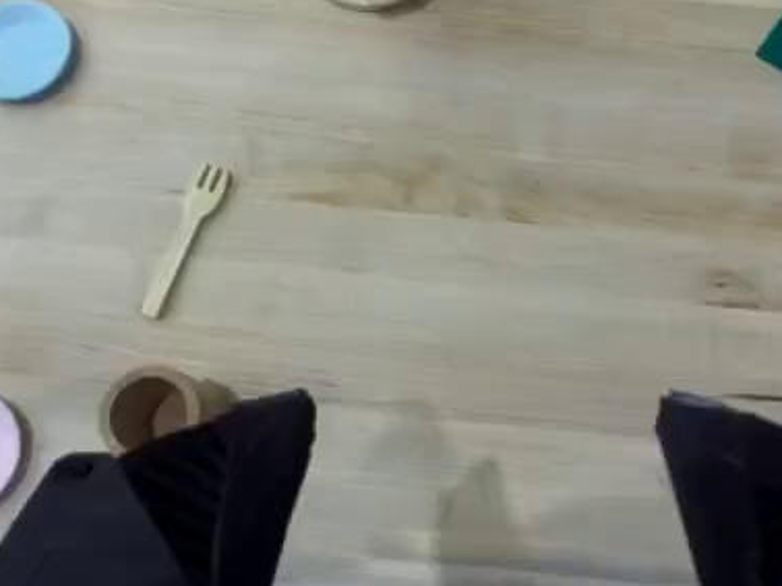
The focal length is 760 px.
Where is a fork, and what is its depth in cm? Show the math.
Location: (209, 187)
Edges: (142, 311), (218, 169)
Size in pixels = sqrt((218 - 142)^2 + (311 - 169)^2) = 161 px
Physical size: about 11.0 cm
Depth = focal length * physical size / size in pixels = 760 * 11.0 / 161 = 51.9 cm
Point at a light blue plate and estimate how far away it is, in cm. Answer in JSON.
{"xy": [15, 54], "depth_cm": 53.6}
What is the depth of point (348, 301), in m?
0.50
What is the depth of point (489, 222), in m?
0.51
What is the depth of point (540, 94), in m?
0.53
